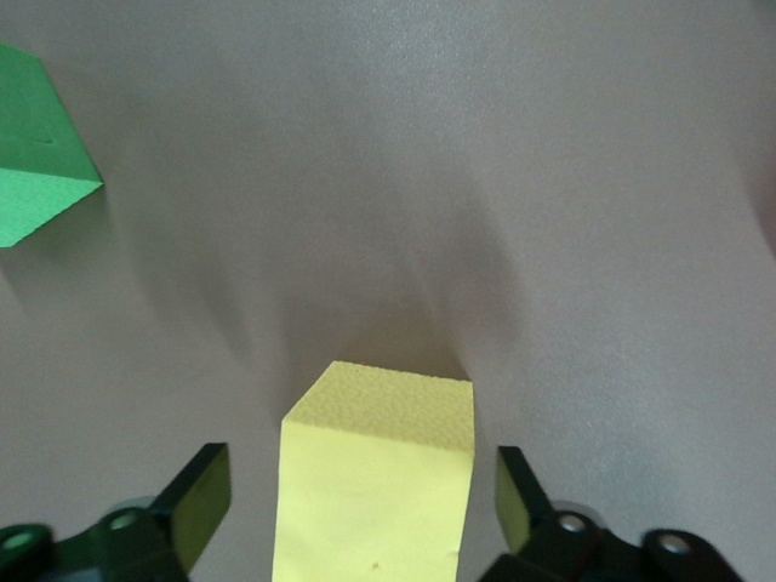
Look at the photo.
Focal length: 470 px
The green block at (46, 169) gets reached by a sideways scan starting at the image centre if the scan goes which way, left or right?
Left.
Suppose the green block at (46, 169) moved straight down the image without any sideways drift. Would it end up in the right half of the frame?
No.
